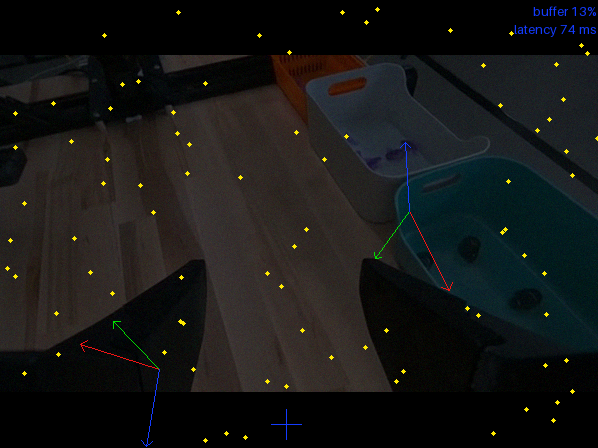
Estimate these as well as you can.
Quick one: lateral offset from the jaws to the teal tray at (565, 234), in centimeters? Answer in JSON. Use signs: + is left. {"left_cm": -27.1}
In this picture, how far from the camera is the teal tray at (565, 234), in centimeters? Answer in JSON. {"value_cm": 32.8}
